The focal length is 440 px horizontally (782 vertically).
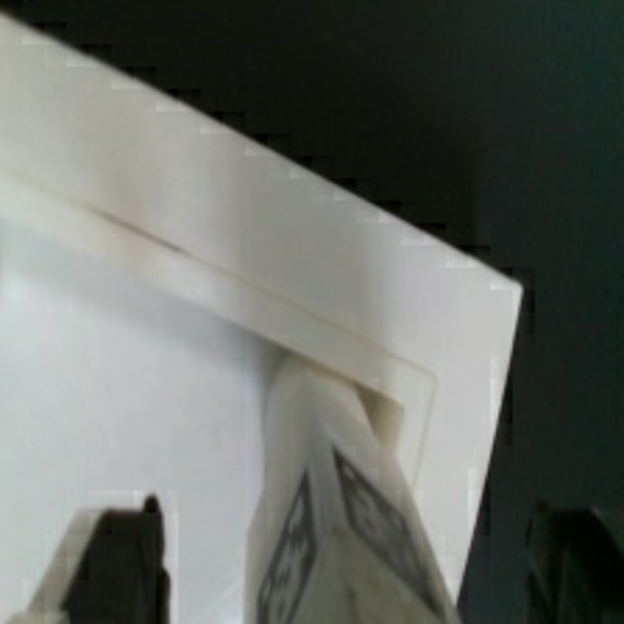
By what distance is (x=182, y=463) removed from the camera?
0.144 meters

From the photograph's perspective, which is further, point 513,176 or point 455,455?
point 513,176

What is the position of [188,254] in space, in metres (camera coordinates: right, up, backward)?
(-0.032, 0.007, -0.110)

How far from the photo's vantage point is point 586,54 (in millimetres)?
146

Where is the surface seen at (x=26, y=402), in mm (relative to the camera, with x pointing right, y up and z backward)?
(-89, -16, -135)

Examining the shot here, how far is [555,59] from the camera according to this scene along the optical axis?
0.476 ft

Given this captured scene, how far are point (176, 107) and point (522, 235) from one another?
11.4cm

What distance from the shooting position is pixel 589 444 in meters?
0.166

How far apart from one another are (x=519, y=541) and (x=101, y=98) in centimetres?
16.1

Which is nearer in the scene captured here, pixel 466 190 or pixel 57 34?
pixel 57 34

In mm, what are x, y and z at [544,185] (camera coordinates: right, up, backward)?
(77, 23, -150)

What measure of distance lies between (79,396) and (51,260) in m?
0.025

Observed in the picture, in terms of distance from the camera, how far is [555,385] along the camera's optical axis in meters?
0.160

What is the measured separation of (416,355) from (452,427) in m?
0.017

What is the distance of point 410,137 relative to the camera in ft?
0.466

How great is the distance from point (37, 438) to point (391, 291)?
0.111 m

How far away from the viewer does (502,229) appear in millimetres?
150

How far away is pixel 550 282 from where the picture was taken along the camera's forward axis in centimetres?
15.5

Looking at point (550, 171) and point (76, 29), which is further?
point (550, 171)

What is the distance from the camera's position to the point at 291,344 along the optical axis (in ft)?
0.383

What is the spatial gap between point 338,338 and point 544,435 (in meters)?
0.092
